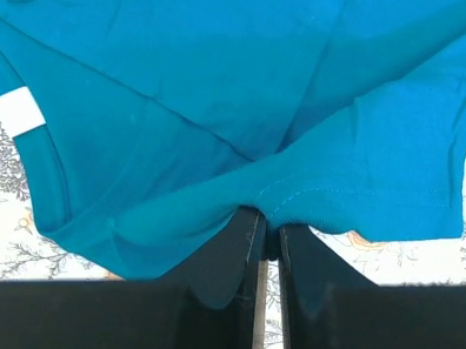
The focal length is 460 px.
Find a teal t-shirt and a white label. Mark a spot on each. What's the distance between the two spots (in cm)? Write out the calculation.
Teal t-shirt: pixel (272, 37), depth ≈ 28.4 cm
White label: pixel (18, 111), depth ≈ 28.5 cm
Offset in the image plane ≈ 16.4 cm
Depth offset = 28.5 − 28.4 = 0.1 cm
Total distance = √(offset in the image plane² + depth offset²) = √(16.4² + 0.1²) = 16.4 cm
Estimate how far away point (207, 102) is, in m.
0.29
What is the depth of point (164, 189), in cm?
30.1
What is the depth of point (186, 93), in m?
0.29
